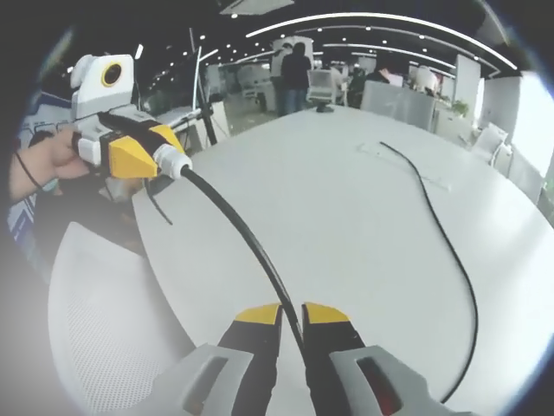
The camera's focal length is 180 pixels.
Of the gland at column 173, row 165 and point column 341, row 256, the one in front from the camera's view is the gland at column 173, row 165.
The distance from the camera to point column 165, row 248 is 28.5 centimetres.
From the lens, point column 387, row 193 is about 34.3 centimetres away.
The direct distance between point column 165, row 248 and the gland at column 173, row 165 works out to 26.5 centimetres.
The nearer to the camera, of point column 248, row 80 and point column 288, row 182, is point column 288, row 182.
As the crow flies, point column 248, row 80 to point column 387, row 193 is 488.4 centimetres.
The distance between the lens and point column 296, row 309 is 20.2 centimetres.
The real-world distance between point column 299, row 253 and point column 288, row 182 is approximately 18.0 centimetres.
